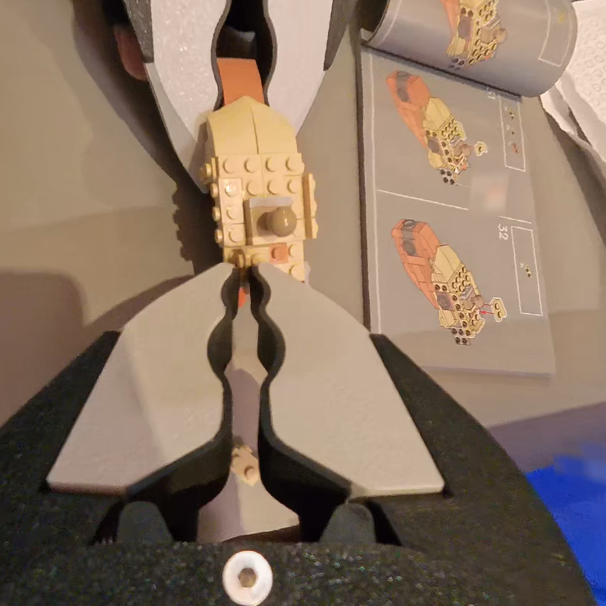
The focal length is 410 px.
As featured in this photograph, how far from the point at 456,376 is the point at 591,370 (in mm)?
106

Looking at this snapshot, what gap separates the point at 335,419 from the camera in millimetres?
77

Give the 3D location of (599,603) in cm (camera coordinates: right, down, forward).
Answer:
(15.3, 16.0, 24.6)

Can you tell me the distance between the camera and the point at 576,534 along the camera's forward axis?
147 mm

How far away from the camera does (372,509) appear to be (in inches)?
2.55

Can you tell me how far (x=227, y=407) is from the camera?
0.076m

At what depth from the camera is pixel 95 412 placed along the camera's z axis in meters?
0.071

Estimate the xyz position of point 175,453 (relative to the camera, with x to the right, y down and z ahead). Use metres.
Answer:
(-0.022, 0.025, 0.066)

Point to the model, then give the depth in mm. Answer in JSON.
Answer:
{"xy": [255, 190], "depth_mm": 145}

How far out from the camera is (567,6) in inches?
10.64

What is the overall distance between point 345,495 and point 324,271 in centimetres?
15.0

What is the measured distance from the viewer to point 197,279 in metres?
0.111

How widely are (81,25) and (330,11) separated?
0.381 feet

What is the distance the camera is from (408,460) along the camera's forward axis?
72 millimetres
